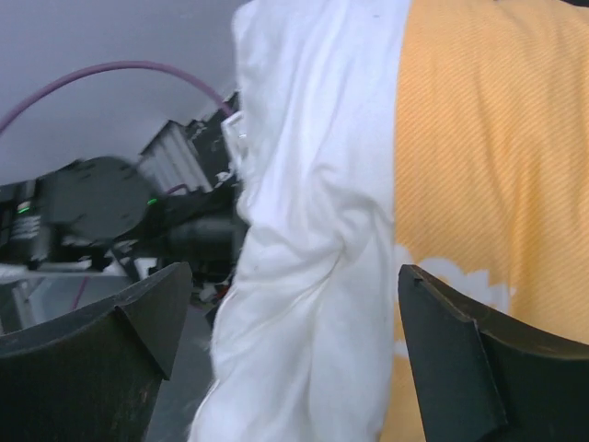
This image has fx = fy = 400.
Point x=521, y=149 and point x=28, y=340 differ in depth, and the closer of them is point x=28, y=340.
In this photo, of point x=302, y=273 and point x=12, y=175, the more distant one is point x=12, y=175.
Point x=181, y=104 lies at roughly seventy-seven centimetres from the camera.
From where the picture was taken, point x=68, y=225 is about twenty-seven centimetres away.
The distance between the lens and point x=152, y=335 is eleven centimetres.
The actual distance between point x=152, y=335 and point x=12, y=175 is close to seventy-five centimetres.
